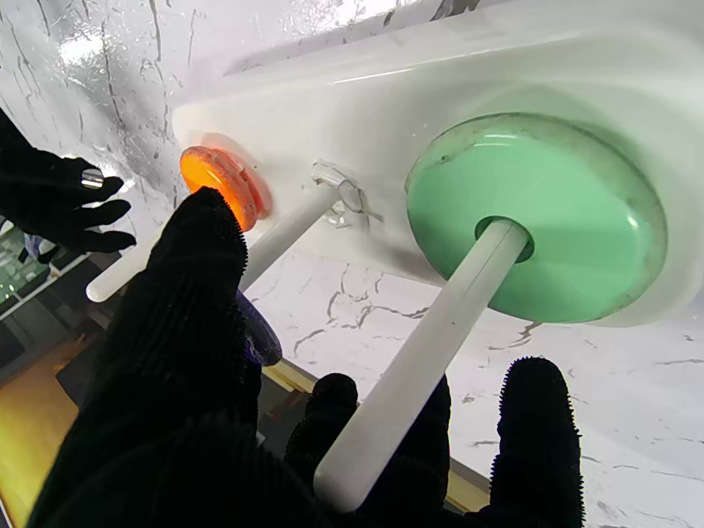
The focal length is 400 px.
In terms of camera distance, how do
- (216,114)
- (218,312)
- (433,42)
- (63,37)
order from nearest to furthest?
(218,312), (433,42), (216,114), (63,37)

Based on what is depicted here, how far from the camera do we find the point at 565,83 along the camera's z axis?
88 millimetres

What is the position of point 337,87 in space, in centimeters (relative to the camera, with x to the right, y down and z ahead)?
(-0.5, -5.3, 12.3)

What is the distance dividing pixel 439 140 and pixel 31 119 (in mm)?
658

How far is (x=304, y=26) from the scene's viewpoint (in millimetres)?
159

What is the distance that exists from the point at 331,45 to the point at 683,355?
172mm

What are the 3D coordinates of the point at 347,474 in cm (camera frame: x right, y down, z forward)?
(-0.1, 3.9, 7.3)

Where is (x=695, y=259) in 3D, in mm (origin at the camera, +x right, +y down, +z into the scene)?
(73, -1, 96)

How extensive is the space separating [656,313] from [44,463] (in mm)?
1021

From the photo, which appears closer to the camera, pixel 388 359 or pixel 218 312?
pixel 218 312

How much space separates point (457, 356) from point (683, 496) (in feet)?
0.389

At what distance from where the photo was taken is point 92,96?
33.4cm

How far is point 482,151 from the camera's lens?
0.309 feet

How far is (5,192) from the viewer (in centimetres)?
27.4

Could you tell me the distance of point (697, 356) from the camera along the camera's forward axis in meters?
0.155

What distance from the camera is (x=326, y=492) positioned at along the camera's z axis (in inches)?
2.84

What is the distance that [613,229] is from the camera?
88mm

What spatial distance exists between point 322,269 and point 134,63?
18.8 centimetres

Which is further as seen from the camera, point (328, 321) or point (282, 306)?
point (282, 306)

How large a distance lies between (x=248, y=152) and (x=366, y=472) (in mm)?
142

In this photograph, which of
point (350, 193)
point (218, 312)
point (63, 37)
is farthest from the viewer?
point (63, 37)

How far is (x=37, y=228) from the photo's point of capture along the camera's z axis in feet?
1.023
